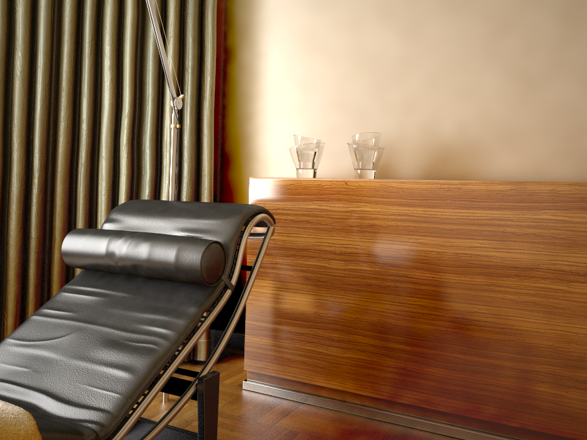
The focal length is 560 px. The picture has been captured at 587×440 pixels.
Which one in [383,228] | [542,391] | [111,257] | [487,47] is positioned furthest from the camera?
[487,47]

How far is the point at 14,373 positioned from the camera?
149cm

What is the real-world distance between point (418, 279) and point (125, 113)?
154cm

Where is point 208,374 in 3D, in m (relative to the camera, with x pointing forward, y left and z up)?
(1.56, 0.23, -0.42)

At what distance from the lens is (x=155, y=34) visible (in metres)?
2.05

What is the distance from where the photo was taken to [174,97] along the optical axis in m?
2.17

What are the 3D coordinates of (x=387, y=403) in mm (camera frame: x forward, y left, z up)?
(2148, -348, -678)

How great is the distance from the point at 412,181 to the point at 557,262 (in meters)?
0.54

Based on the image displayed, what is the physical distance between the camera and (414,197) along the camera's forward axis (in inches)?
80.1

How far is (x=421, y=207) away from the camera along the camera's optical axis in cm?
203

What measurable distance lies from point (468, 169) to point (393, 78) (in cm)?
53

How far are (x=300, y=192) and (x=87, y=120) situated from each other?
1.10 meters

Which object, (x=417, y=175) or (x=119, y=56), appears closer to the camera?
(x=417, y=175)

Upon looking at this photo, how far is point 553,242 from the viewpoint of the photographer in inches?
72.2

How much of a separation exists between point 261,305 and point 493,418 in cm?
95

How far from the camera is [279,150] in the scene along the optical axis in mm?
2782

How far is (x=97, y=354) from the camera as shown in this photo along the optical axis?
1483 mm

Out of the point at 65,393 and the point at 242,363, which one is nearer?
the point at 65,393

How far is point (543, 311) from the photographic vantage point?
6.11 feet

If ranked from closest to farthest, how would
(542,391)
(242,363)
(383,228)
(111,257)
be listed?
(111,257) → (542,391) → (383,228) → (242,363)

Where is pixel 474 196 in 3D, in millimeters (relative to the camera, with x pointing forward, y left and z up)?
(1940, -628, 84)

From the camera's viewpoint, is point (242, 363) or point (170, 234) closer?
point (170, 234)

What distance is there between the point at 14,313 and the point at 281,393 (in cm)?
123
